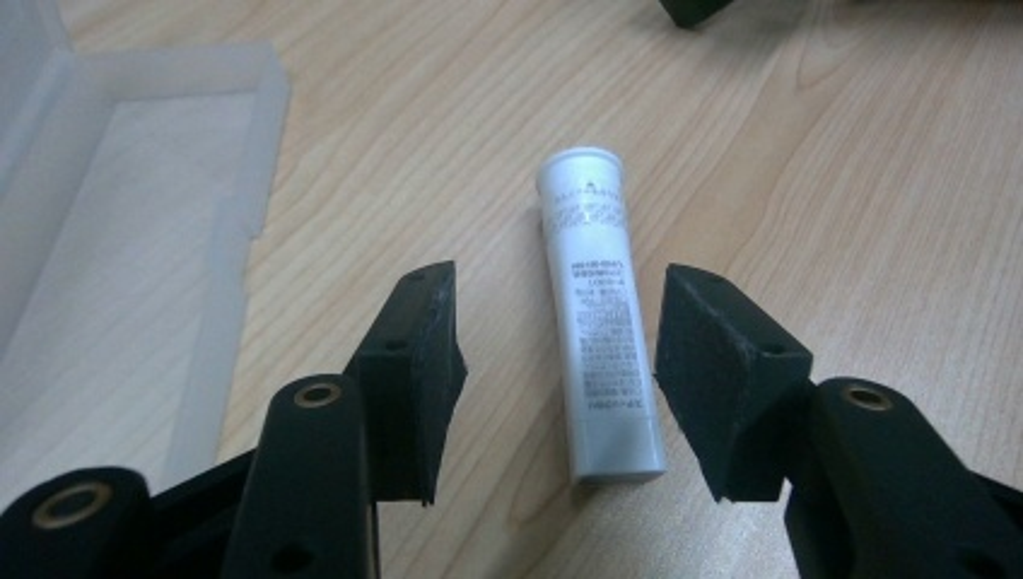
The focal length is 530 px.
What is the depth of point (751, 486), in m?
0.077
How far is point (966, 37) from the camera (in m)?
0.208
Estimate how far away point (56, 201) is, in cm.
17.2
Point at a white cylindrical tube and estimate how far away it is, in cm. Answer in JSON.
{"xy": [616, 447], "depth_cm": 11.4}
